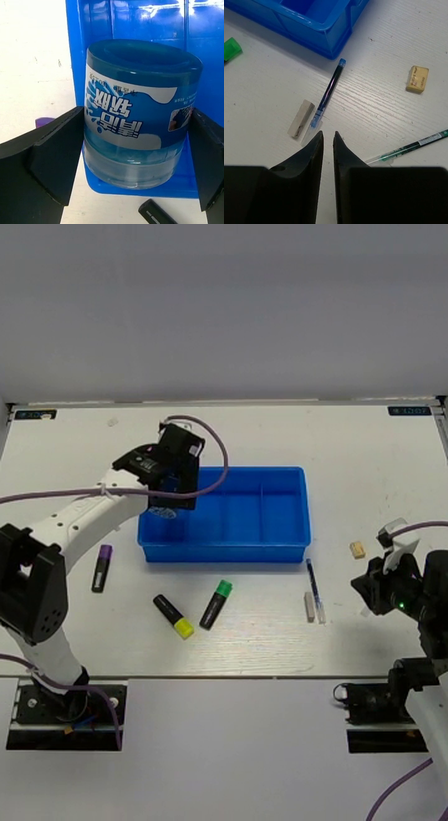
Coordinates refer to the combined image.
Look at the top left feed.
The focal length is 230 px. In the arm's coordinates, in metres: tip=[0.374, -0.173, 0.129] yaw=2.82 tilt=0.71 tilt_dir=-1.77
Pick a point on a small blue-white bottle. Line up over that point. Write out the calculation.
Small blue-white bottle: at (137, 102)
Spot straight below the gripper: (136, 112)
Error right in the picture: about 0.006 m
Error up in the picture: about 0.018 m
Picture right, in the arm's axes = (cos(yaw), sin(yaw)) = (cos(2.82), sin(2.82)) = (-0.949, 0.316)
Picture up, in the arm's axes = (-sin(yaw), cos(yaw)) = (-0.316, -0.949)
Move = error right * picture right + error up * picture up = 0.006 * (-0.949, 0.316) + 0.018 * (-0.316, -0.949) = (-0.011, -0.015) m
Target = tip + move = (0.374, -0.173) + (-0.011, -0.015) = (0.363, -0.188) m
Length of the move = sqrt((-0.011)^2 + (-0.015)^2) = 0.019 m
Lined up already (within 0.02 m)? 0.019 < 0.02, so yes
